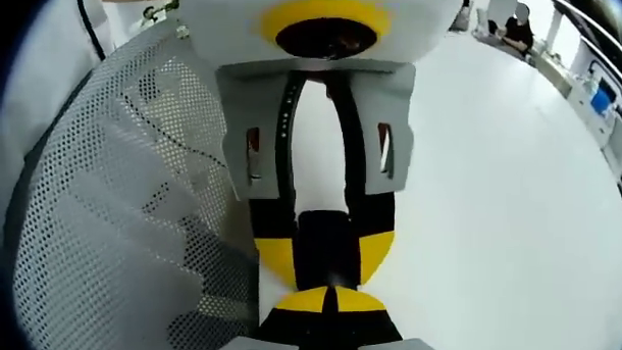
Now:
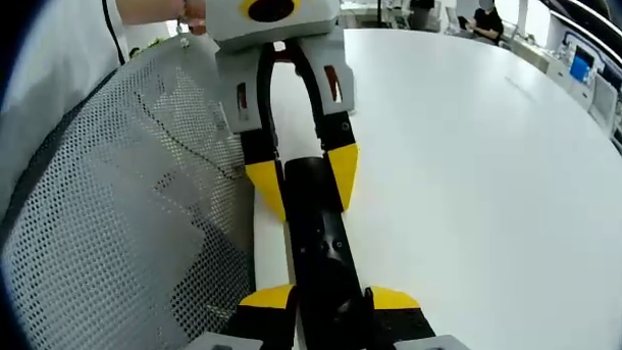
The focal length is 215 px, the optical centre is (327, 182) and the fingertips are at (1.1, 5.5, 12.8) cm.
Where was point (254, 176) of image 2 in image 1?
[263, 248]
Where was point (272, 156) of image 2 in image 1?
[290, 230]
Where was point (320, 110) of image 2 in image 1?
[361, 186]
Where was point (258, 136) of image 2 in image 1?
[273, 204]
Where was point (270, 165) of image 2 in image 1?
[286, 242]
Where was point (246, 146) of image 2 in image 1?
[256, 214]
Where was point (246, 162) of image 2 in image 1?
[254, 238]
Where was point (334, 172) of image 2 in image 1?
[361, 253]
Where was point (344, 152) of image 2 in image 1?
[378, 238]
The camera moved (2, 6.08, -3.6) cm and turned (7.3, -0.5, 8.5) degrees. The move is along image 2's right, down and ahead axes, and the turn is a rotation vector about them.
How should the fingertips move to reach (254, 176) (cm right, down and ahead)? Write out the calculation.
In image 1: (263, 248)
Lens distortion: small
Without the rotation = (263, 248) rotated by (-7.3, 0.5, -8.5) degrees = (275, 288)
Shift in y = 288 - 176 = 112 px
Pixels from centre = 288 - 182 = 106 px
Depth = (focal length * move down - pixels from centre * move ahead) / shift = (215 * 6.08 - 106 * (-3.6)) / 112 = (1307.2 - (-381.6)) / 112 = 1688.8 / 112 = 15.1 cm
Right of the camera: about -5.4 cm
Down from the camera: about -0.5 cm
From the fingertips = (right, down, depth) - fingertips = (-5.4, -0.5, 15.1) - (1.1, 5.5, 12.8) = (-6.5, -6.0, 2.3) cm
Between the fingers? no
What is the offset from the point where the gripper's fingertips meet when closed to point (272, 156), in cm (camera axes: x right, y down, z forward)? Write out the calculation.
In image 1: (290, 230)
Lens distortion: small
Without the rotation = (290, 230) rotated by (-7.3, 0.5, -8.5) degrees = (300, 265)
Shift in y = 265 - 156 = 109 px
Pixels from centre = 265 - 182 = 83 px
Depth = (focal length * move down - pixels from centre * move ahead) / shift = (215 * 6.08 - 83 * (-3.6)) / 109 = (1307.2 - (-298.8)) / 109 = 1606 / 109 = 14.7 cm
Right of the camera = (x - centre x) * depth / focal length = (272 - 327) * 14.7 / 215 = -3.8 cm
Down from the camera = (y - centre y) * depth / focal length = (156 - 182) * 14.7 / 215 = -1.8 cm
From the fingertips = (right, down, depth) - fingertips = (-3.8, -1.8, 14.7) - (1.1, 5.5, 12.8) = (-4.9, -7.3, 1.9) cm
Between the fingers? no
